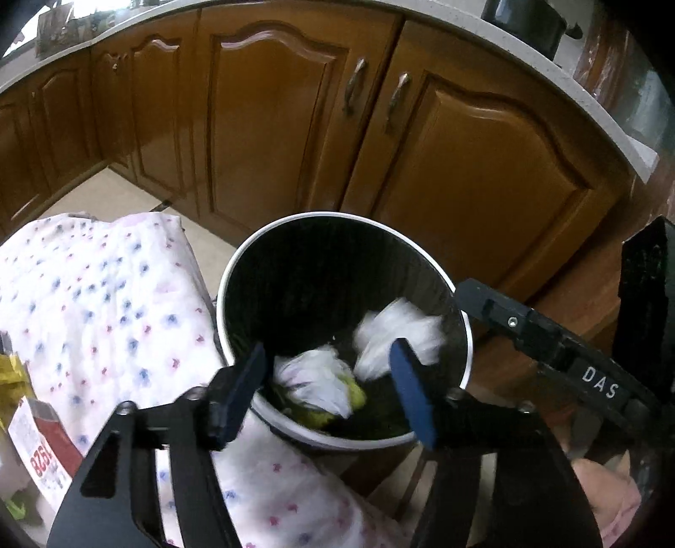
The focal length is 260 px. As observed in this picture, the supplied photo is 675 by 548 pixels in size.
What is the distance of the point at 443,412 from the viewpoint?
6.7cm

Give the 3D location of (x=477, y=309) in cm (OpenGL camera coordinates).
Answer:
(8.2, -1.7, -12.3)

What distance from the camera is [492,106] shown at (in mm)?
266

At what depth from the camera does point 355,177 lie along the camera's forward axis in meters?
0.47

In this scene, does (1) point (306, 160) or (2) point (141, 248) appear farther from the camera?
(1) point (306, 160)

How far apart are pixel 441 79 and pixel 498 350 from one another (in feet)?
2.08

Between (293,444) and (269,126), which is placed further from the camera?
(269,126)

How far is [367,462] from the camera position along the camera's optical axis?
33.0cm

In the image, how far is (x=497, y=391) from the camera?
0.52 m

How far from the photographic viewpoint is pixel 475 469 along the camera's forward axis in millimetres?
42

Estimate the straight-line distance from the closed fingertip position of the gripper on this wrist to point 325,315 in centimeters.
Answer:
20.0

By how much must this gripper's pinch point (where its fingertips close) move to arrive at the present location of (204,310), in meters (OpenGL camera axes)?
(-0.093, 0.009, -0.056)

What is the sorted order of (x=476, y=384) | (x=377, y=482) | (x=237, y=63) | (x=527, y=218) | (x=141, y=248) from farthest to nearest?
(x=476, y=384)
(x=237, y=63)
(x=527, y=218)
(x=377, y=482)
(x=141, y=248)

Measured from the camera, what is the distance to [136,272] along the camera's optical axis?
0.18 meters

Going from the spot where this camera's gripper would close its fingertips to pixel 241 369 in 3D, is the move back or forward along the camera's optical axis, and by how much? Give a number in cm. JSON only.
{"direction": "back", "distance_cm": 3.9}

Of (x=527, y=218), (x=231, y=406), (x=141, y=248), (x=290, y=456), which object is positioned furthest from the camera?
(x=527, y=218)

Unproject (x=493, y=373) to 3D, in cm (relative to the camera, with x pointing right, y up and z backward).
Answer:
(44.3, -25.3, -54.6)

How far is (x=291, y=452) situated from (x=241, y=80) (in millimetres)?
607

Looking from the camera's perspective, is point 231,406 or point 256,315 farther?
point 256,315

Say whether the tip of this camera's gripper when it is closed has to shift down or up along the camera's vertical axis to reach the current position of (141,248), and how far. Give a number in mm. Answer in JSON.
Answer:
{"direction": "up", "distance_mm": 61}

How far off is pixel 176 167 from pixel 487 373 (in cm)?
111.9

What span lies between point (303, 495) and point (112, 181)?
1.48 meters

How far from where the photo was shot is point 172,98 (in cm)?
50.4

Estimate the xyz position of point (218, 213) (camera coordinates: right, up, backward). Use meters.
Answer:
(-0.330, 0.198, -0.746)

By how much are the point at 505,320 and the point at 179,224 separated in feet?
0.98

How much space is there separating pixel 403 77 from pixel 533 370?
2.087 ft

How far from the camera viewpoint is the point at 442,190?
0.40 meters
